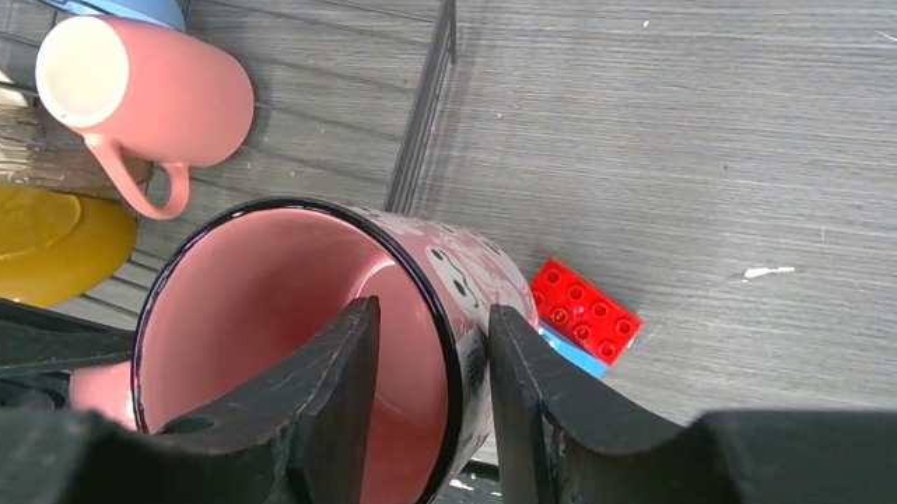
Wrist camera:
(1) Would a rightward swipe starting at the red block at (588, 318), as seen by the camera, head toward the plain salmon mug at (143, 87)?
Solution: no
(2) From the camera's view, is the claim 'the plain salmon mug is not left of the red block at (588, 318)' mistaken?
Solution: yes
